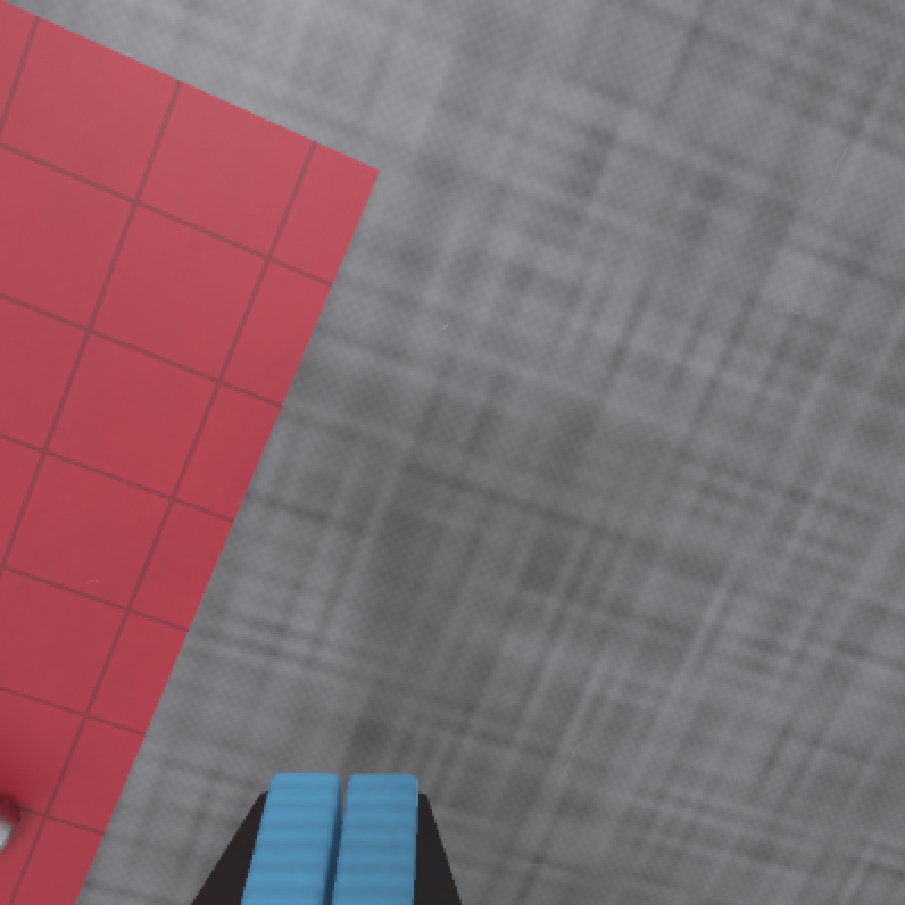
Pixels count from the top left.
Question: By how much, and which way, is the point at 426,228 off to the side of the gripper (centimeters)?
Answer: Right: 0.6 cm.

Question: How far is the point at 599,351 from where the fingertips are (centimeters)?
Answer: 12.6 cm.

Question: I'd like the distance from the camera to the point at 426,228. Give it in centimeters.
Answer: 19.2 cm.

